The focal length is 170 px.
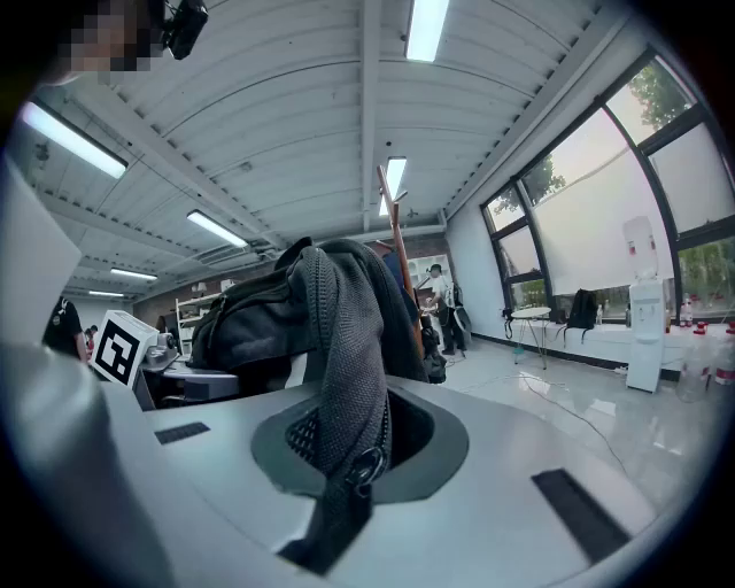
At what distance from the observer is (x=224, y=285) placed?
3167 mm

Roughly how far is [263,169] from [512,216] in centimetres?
366.3

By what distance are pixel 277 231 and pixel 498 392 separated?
4301 millimetres

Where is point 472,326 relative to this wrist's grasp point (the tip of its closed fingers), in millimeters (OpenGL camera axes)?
(2385, -733, -3405)

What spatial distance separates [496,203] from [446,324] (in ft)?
7.776

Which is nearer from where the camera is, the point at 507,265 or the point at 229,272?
the point at 507,265

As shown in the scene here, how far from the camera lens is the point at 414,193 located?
9.079 ft

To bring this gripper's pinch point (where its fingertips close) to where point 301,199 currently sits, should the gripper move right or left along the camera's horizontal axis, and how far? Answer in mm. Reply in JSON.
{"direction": "left", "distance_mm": 1009}

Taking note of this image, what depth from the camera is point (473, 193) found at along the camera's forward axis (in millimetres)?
2600

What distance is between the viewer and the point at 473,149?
176.6 cm

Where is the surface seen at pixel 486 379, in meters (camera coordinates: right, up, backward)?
(1.427, -1.048, -1.703)

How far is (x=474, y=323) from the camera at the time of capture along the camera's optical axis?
3434 mm

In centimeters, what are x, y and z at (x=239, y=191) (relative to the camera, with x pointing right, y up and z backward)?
(-172.9, 137.0, -185.8)

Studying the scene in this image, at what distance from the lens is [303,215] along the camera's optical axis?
288.6cm

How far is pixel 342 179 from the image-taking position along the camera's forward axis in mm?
2196

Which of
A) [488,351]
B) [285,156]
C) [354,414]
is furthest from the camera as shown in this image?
[488,351]

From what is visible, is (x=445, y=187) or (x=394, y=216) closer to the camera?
(x=394, y=216)

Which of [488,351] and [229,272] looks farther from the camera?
[229,272]

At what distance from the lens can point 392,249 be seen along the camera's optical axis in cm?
66.9

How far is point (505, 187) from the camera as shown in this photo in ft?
6.906

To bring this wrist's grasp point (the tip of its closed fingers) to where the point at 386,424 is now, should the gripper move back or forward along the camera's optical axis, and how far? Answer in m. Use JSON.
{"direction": "back", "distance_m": 0.024}

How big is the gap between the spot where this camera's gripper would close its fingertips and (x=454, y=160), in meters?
2.986

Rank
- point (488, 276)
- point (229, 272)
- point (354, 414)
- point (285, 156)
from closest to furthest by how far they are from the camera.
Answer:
point (354, 414)
point (285, 156)
point (488, 276)
point (229, 272)

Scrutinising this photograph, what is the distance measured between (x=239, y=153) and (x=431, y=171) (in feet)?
8.293

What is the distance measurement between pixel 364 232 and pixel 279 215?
1793 mm

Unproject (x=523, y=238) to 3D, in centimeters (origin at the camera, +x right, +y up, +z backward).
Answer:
(247.5, 84.7, -213.7)

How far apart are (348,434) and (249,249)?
4140 mm
